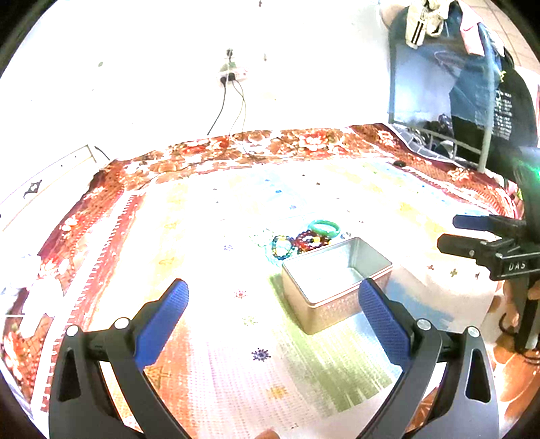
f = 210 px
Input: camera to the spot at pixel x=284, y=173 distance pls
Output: 78.8cm.
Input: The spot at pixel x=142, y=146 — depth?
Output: 101.7cm.
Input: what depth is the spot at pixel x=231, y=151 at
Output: 102.6cm.
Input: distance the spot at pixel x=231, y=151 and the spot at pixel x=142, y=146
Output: 58.2cm.
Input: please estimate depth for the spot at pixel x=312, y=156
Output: 98.9cm.
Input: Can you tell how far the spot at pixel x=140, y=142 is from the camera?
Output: 100.0cm.
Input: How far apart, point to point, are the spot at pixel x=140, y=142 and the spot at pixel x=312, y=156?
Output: 101.0cm.
